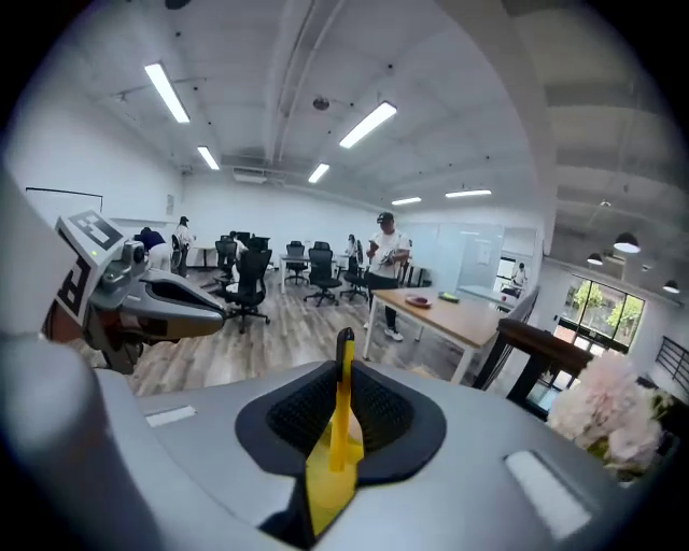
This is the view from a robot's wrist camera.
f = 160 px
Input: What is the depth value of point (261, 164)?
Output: Roughly 364.0 centimeters.
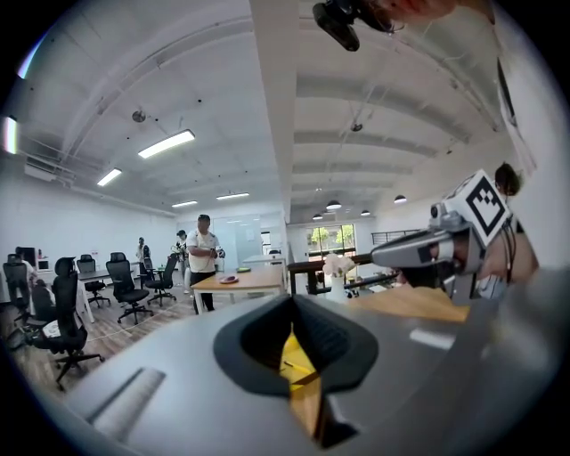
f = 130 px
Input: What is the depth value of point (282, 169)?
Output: Roughly 177.4 centimeters.
